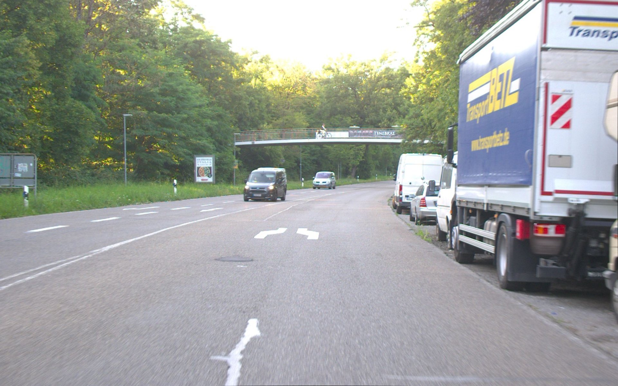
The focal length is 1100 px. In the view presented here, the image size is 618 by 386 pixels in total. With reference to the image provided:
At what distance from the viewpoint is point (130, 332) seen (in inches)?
410

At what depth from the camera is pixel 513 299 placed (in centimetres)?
1382

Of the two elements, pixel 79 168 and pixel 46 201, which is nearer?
pixel 46 201

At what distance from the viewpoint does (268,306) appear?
41.1 ft

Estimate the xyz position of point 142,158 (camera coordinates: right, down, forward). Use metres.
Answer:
(-11.81, -2.16, 78.93)

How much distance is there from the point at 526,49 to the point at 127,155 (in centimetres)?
6646

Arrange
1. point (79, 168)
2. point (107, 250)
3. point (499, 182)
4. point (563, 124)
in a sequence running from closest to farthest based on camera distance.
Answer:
point (563, 124) < point (499, 182) < point (107, 250) < point (79, 168)

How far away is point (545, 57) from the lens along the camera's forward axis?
44.0ft

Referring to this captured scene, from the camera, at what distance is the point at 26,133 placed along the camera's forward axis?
5244cm

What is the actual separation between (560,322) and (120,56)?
69913 millimetres

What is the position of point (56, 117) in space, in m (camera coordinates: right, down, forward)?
(-13.54, -3.84, 59.66)

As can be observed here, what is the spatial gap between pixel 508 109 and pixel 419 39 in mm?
63242

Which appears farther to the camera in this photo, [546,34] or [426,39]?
[426,39]

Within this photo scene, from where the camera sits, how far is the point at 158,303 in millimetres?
12644

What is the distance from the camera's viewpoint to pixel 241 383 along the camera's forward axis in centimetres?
799

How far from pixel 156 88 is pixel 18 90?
28.7m

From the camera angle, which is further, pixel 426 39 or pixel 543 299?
pixel 426 39

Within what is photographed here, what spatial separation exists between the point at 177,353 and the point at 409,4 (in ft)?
203

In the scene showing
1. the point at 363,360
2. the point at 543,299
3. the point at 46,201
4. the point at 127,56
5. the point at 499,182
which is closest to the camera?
the point at 363,360

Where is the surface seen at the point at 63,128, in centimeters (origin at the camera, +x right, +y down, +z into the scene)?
(-1328, -330, 6029)

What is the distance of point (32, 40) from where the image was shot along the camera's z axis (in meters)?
50.6

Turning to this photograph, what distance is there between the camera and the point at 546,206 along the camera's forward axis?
43.6ft

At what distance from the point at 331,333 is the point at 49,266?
7.51 m
